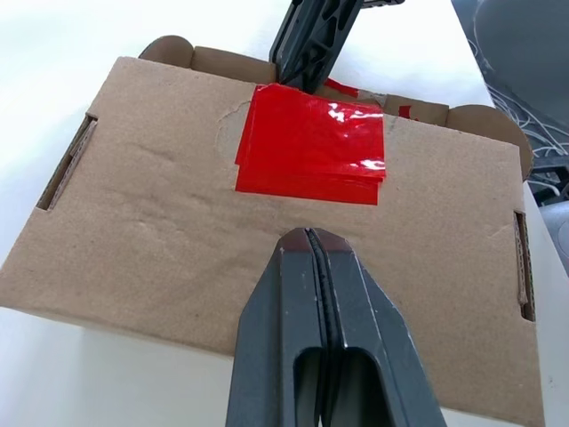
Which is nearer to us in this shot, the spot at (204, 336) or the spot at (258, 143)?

The spot at (204, 336)

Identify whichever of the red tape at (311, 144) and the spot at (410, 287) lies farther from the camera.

The red tape at (311, 144)

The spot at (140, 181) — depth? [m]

0.11 m

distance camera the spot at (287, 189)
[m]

0.11 m

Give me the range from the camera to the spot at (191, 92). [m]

0.13 m

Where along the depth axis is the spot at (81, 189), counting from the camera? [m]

0.10 m

